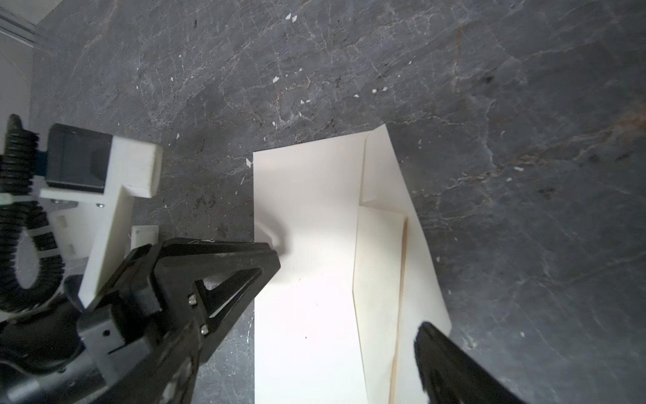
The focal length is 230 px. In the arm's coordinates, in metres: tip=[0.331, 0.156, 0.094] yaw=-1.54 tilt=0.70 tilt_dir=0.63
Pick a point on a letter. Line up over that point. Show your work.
Letter: at (402, 279)
Going straight down, the gripper lands at: (354, 284)
Gap right in the picture ≈ 0.033 m
Gap up in the picture ≈ 0.006 m
Picture right, in the arm's axes = (cos(yaw), sin(yaw)) = (cos(-1.54), sin(-1.54)) = (0.031, -1.000)
Picture up, in the arm's axes = (-sin(yaw), cos(yaw)) = (1.000, 0.031)
Move = gap right * picture right + gap up * picture up = 0.033 * (0.031, -1.000) + 0.006 * (1.000, 0.031) = (0.007, -0.033) m
Target = tip + move = (0.331, 0.156) + (0.007, -0.033) = (0.338, 0.123) m
Length of the move = sqrt(0.007^2 + (-0.033)^2) = 0.034 m
Lined up already (within 0.02 m)? 0.034 >= 0.02, so no
